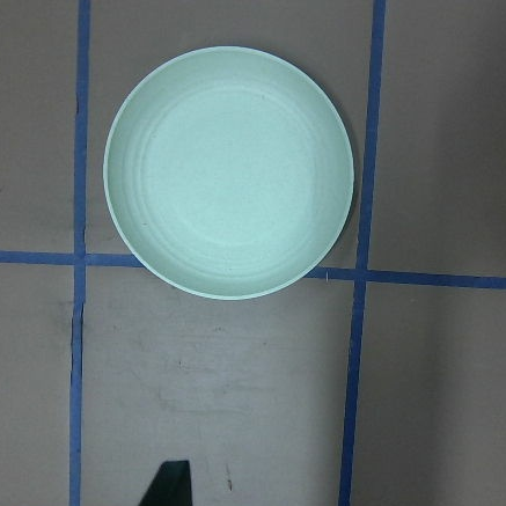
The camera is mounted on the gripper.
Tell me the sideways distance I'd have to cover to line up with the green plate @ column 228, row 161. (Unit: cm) 8.1 cm left
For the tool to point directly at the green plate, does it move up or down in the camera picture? up
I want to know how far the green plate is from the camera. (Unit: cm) 44.9 cm
